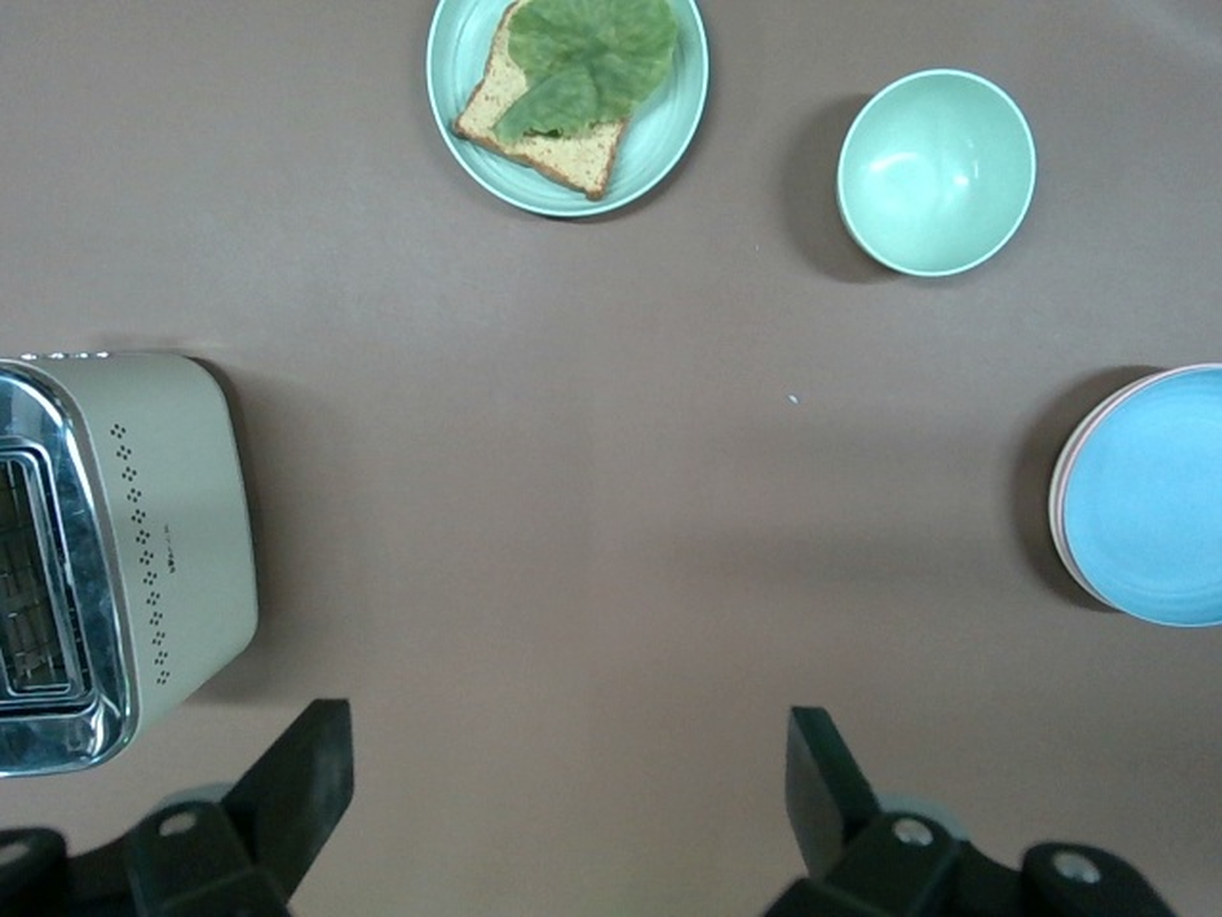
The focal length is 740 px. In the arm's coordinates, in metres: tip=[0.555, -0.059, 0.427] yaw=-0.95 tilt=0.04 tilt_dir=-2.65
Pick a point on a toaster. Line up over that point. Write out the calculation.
Toaster: at (128, 602)
Spot straight below the gripper: (607, 475)
Gap right in the picture ≈ -0.285 m
Gap up in the picture ≈ -0.048 m
Picture right, in the arm's axes = (cos(yaw), sin(yaw)) = (cos(-0.95), sin(-0.95)) = (0.582, -0.813)
Picture up, in the arm's axes = (-sin(yaw), cos(yaw)) = (0.813, 0.582)
Move = gap right * picture right + gap up * picture up = -0.285 * (0.582, -0.813) + (-0.048) * (0.813, 0.582) = (-0.205, 0.204) m
New position = tip + move = (0.555, -0.059) + (-0.205, 0.204) = (0.350, 0.145) m
Distance to move = sqrt((-0.205)^2 + 0.204^2) = 0.289 m
Lined up already (within 0.02 m)? 0.289 >= 0.02, so no
